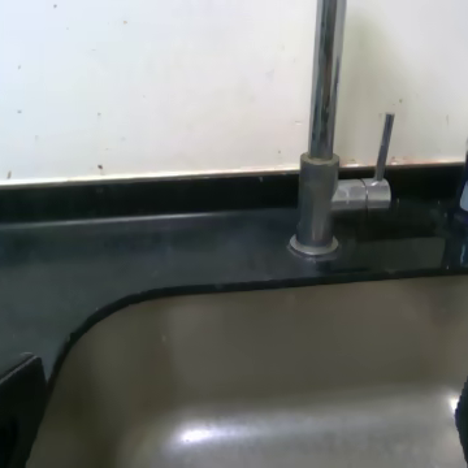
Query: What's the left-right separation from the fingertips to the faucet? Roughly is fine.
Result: Something like 69 mm to the right.
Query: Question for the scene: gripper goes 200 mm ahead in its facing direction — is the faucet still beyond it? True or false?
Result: true
